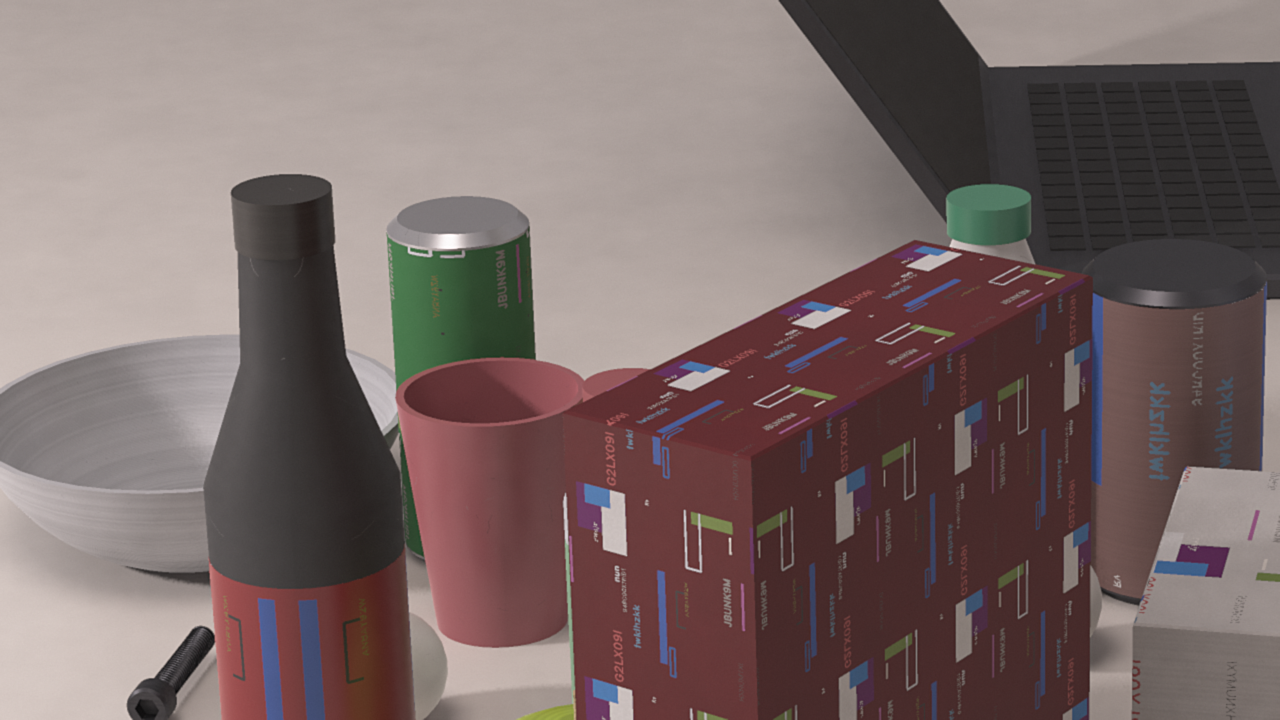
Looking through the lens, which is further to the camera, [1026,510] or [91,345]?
[91,345]

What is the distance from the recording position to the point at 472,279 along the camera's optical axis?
4.545 ft

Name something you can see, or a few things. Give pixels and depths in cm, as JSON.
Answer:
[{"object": "bolt", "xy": [170, 678], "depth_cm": 132.3}, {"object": "can", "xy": [1168, 389], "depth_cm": 134.2}]

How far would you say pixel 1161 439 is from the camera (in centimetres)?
134.9

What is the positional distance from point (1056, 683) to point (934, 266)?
129mm

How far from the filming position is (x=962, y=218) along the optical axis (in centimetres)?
134.5

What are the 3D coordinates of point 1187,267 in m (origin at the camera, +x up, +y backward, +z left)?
(0.033, -1.357, -0.196)

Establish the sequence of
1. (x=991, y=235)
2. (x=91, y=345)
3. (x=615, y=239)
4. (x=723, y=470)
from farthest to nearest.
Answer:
(x=615, y=239) → (x=91, y=345) → (x=991, y=235) → (x=723, y=470)

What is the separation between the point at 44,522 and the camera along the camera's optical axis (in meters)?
1.42

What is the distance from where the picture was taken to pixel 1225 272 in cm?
135.1

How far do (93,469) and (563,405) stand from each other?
0.749 feet

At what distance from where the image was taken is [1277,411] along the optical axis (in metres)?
1.55

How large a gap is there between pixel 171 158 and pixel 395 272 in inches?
22.08

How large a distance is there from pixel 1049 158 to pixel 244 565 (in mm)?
788

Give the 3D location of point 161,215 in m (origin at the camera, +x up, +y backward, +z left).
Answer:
(0.070, -1.847, 0.233)

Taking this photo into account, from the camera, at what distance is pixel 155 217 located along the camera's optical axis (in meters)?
1.84

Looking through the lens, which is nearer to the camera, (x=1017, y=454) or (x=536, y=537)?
(x=1017, y=454)

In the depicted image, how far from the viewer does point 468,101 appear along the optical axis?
6.598 ft
